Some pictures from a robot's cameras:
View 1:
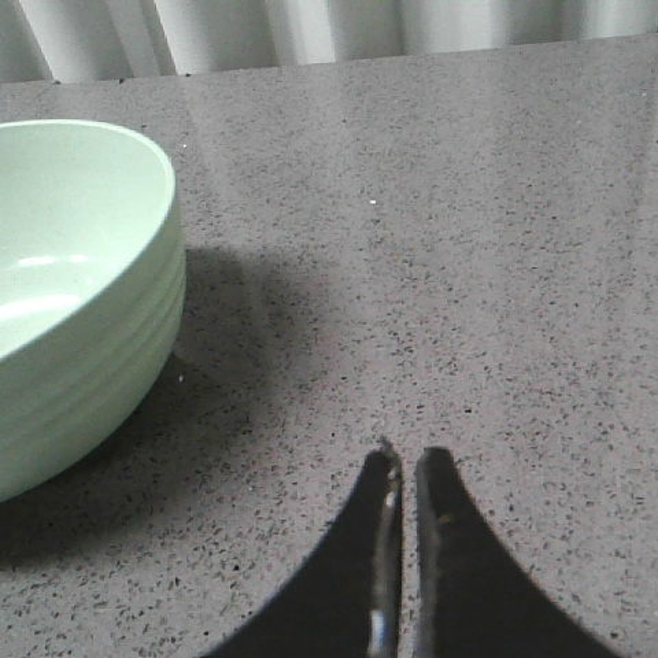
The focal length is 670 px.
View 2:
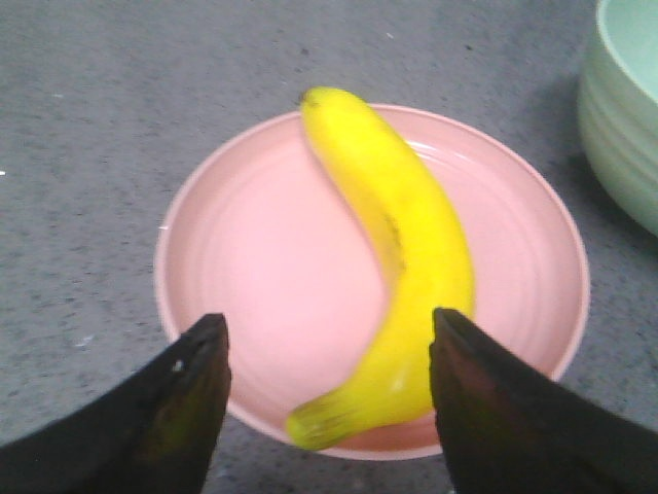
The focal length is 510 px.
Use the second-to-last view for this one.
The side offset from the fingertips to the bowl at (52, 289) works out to 173 mm left.
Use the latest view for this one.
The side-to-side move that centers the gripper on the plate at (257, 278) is 34 mm left.
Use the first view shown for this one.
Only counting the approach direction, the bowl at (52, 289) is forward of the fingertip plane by 229 mm.
